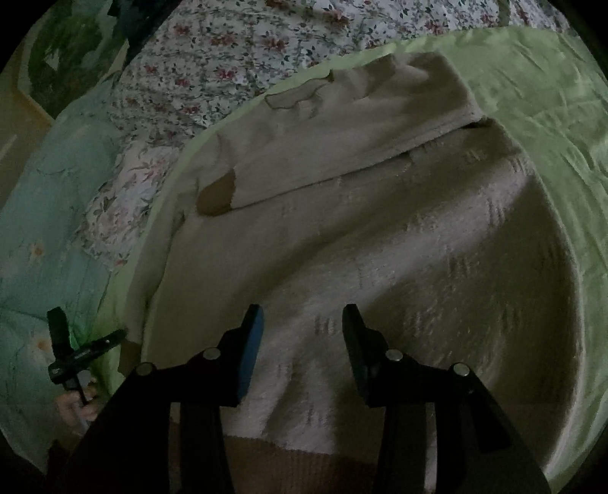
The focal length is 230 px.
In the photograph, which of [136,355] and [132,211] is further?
[132,211]

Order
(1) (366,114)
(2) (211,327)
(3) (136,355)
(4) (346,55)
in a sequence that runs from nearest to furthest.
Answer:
(2) (211,327)
(1) (366,114)
(3) (136,355)
(4) (346,55)

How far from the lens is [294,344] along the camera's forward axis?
0.166 meters

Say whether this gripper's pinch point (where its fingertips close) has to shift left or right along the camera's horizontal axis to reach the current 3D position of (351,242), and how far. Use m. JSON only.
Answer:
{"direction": "right", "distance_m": 0.032}

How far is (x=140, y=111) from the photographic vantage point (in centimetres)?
48.5

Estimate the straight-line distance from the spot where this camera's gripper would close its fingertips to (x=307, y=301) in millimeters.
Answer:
32

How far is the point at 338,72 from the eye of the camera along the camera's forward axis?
315mm

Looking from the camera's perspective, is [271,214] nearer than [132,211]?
Yes

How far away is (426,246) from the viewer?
133 millimetres

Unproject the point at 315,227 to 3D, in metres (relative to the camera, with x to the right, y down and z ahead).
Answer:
(0.012, -0.020, 0.217)

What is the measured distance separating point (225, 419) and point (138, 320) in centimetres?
28.5

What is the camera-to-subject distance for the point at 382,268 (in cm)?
14.2

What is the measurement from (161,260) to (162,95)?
44.7 cm

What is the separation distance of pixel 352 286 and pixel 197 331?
0.184m

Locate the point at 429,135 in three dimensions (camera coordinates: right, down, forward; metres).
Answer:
(0.123, -0.110, 0.181)

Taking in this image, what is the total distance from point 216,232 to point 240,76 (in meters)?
0.401

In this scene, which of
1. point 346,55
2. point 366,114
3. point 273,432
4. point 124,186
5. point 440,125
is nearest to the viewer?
point 273,432

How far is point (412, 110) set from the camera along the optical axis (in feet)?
0.682

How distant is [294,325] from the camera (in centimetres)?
16.5

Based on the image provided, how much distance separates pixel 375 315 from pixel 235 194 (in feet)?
0.842

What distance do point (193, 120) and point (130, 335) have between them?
0.562 meters

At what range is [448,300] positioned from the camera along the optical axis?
114 mm

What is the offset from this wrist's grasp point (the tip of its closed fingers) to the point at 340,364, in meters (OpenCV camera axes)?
(0.024, 0.041, 0.013)

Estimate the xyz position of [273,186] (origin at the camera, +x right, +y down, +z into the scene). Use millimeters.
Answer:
(-36, -79, 280)

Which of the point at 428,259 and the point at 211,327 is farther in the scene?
the point at 211,327

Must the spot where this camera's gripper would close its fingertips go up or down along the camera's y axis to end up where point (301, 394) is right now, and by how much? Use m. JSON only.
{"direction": "down", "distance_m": 0.068}

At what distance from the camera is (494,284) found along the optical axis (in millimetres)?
97
